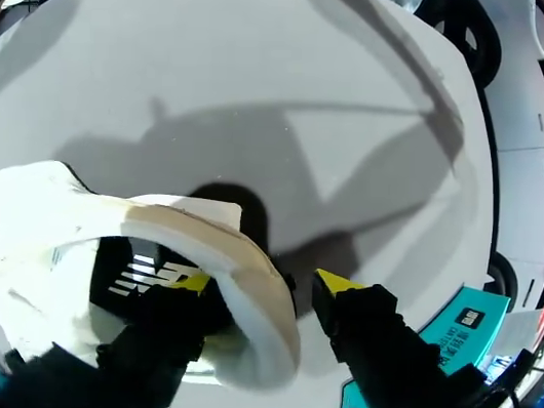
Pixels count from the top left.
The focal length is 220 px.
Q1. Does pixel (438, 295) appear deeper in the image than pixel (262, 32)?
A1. yes

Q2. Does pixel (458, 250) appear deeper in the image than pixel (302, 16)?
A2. yes

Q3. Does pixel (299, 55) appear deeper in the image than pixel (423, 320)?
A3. no

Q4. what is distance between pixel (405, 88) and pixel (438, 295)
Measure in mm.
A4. about 354mm

